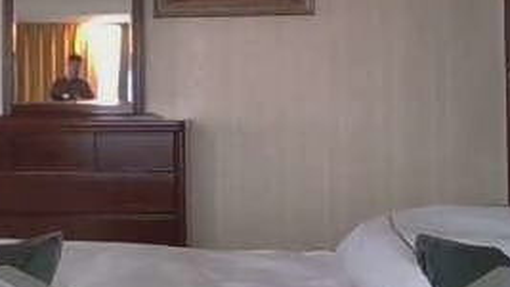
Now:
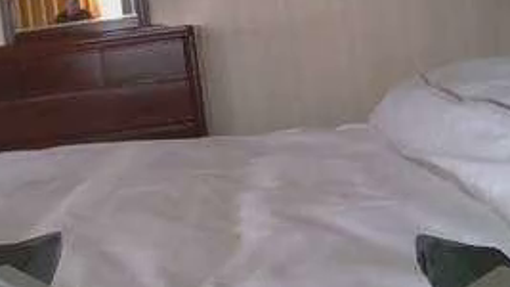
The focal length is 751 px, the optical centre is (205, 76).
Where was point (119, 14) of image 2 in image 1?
[115, 96]
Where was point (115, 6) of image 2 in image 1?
[113, 83]
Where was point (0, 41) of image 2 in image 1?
out of view
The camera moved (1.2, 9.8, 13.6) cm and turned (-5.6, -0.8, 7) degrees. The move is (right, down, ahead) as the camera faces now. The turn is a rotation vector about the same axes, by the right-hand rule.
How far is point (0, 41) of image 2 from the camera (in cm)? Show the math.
Match in image 1: out of view, so can't triangulate
Estimated depth ≈ 363.4 cm
